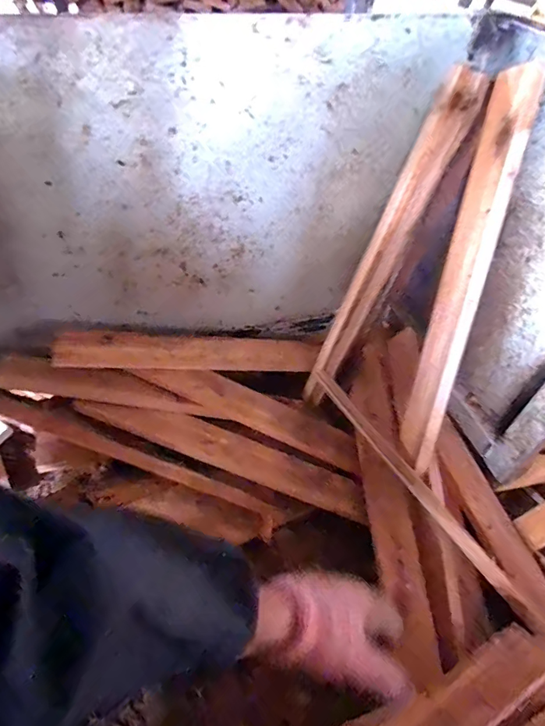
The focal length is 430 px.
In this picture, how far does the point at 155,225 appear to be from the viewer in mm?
536

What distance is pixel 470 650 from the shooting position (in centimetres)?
47.1

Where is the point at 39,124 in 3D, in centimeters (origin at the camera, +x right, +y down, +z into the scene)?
(-23.2, -23.7, 42.9)

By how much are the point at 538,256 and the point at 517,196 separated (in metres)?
0.073

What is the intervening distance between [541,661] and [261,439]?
1.339ft

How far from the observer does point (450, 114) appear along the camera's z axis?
51.0 cm

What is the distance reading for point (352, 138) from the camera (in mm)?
528

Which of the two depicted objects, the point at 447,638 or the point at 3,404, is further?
the point at 3,404

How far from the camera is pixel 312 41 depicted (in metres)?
0.438

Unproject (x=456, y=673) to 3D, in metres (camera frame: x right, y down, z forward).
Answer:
(0.193, 0.326, 0.451)

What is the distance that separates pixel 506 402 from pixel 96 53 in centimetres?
60.5

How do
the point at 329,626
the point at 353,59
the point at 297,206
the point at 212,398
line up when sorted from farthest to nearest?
1. the point at 212,398
2. the point at 297,206
3. the point at 353,59
4. the point at 329,626

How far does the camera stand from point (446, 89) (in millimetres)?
505

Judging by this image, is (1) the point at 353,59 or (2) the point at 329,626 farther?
(1) the point at 353,59

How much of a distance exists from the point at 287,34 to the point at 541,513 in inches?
27.09

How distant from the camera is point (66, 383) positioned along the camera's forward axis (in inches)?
22.80

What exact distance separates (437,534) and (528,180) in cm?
44.0

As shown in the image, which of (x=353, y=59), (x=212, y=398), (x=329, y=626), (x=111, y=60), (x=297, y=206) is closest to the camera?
(x=329, y=626)

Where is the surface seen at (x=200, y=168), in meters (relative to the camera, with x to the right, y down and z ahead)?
(-0.083, -0.225, 0.499)

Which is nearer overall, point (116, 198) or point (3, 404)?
point (116, 198)

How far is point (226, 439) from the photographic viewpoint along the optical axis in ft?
2.067

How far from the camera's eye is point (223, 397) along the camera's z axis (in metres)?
0.636

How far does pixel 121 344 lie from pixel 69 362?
0.235ft
